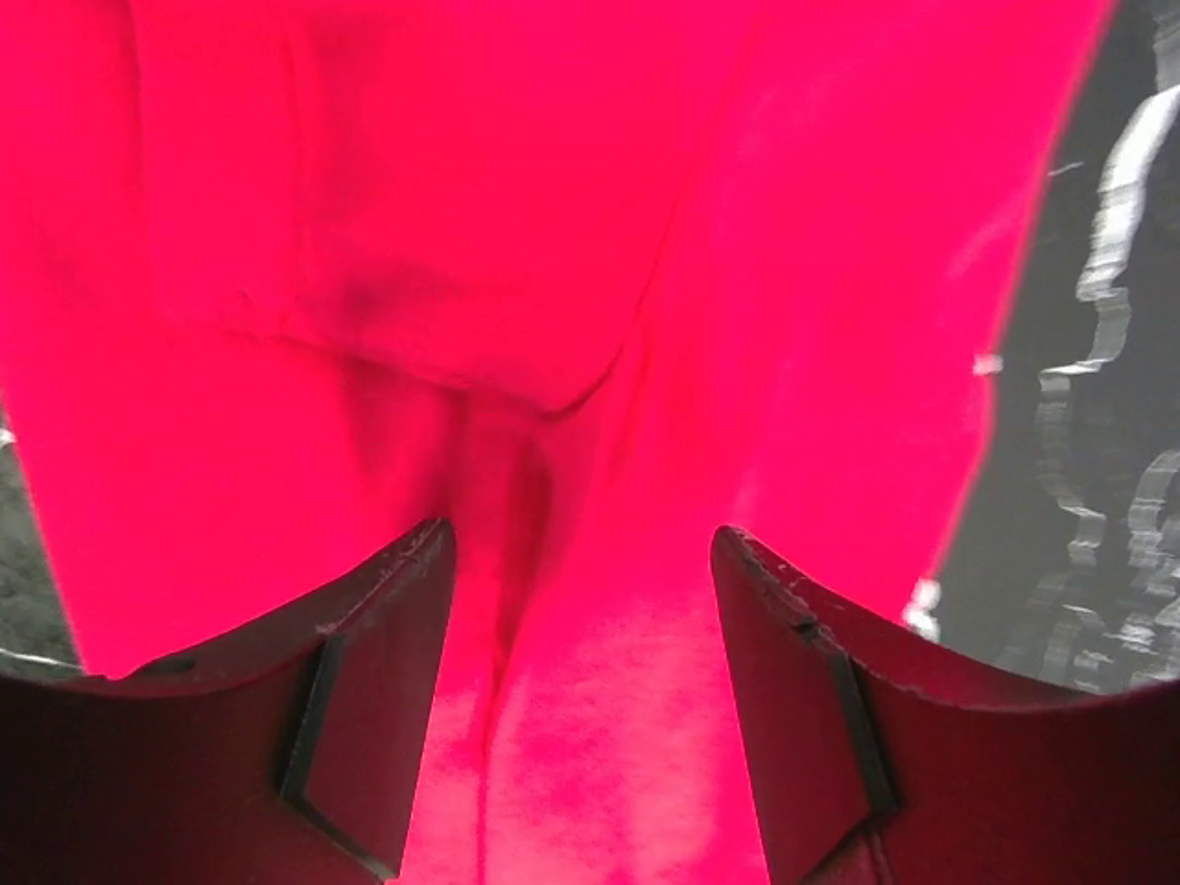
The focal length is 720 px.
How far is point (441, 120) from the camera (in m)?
0.128
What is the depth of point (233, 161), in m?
0.124
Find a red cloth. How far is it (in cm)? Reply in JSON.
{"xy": [600, 281], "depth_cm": 14.5}
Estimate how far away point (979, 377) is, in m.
0.181
